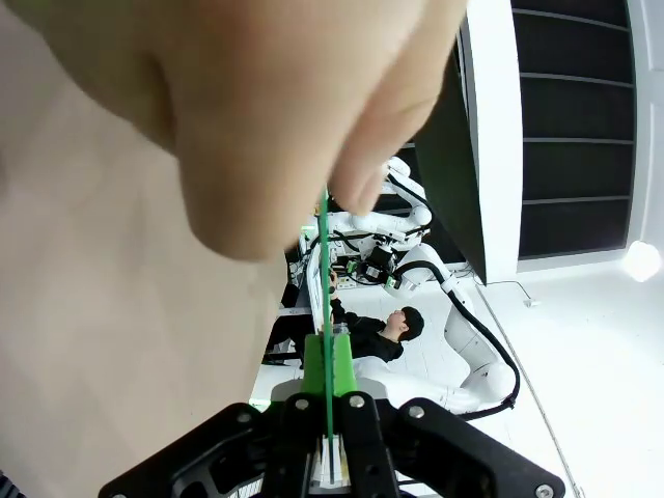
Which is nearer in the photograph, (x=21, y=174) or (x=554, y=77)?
(x=21, y=174)

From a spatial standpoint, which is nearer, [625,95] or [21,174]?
[21,174]

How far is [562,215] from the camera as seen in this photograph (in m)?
4.649

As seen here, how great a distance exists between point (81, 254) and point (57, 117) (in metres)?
0.109

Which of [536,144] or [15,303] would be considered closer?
[15,303]

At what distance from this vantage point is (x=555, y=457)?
2.346m

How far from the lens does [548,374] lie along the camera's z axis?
318.8 cm

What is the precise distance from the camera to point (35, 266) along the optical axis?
0.649 ft

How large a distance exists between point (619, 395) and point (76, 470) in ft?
13.044

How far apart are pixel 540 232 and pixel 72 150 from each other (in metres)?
5.551

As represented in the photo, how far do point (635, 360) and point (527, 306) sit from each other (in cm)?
159.2

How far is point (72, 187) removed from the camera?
240 mm

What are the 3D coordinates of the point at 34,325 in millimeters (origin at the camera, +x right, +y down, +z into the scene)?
(-196, 47, 190)

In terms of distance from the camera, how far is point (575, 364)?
124.87 inches

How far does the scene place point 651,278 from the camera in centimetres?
399.3

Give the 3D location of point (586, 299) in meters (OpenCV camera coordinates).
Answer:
(3.274, 0.574, 4.041)

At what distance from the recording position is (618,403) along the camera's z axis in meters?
2.562

